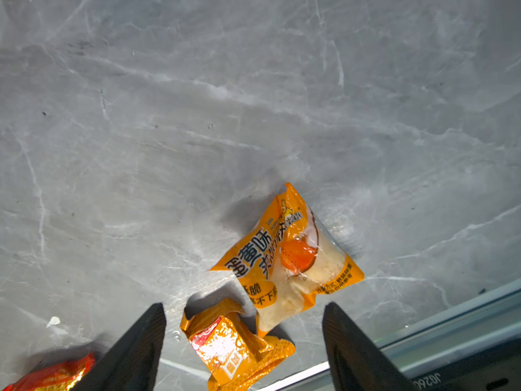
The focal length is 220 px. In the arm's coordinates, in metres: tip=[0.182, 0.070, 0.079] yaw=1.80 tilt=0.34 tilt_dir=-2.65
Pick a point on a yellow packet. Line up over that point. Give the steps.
Yellow packet: pixel (288, 264)
Where the gripper would land: (245, 278)
Offset right in the image ~ 0.028 m
Offset up in the image ~ -0.006 m (as if seen from straight overhead; perspective puts the point's pixel above the landing spot)
Image right, in the arm's axes = (cos(yaw), sin(yaw)) = (cos(1.80), sin(1.80)) = (-0.227, 0.974)
Image up, in the arm's axes = (-sin(yaw), cos(yaw)) = (-0.974, -0.227)
Move = offset right * image right + offset up * image up = 0.028 * (-0.227, 0.974) + (-0.006) * (-0.974, -0.227) = (-0.001, 0.029) m
Goal = tip + move = (0.182, 0.070) + (-0.001, 0.029) = (0.181, 0.099) m
Distance to move = sqrt((-0.001)**2 + 0.029**2) = 0.029 m
Lined up already (within 0.02 m)? 0.029 >= 0.02, so no
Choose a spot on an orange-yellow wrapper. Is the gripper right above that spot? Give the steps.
Orange-yellow wrapper: pixel (58, 378)
Where the gripper would land: (245, 278)
Offset right in the image ~ -0.142 m
Offset up in the image ~ -0.092 m
Image right, in the arm's axes = (cos(yaw), sin(yaw)) = (cos(1.80), sin(1.80)) = (-0.227, 0.974)
Image up, in the arm's axes = (-sin(yaw), cos(yaw)) = (-0.974, -0.227)
Move = offset right * image right + offset up * image up = -0.142 * (-0.227, 0.974) + (-0.092) * (-0.974, -0.227) = (0.122, -0.117) m
Goal = tip + move = (0.182, 0.070) + (0.122, -0.117) = (0.304, -0.047) m
Distance to move = sqrt(0.122**2 + (-0.117)**2) = 0.169 m
Lined up (within 0.02 m)? 0.169 >= 0.02, so no
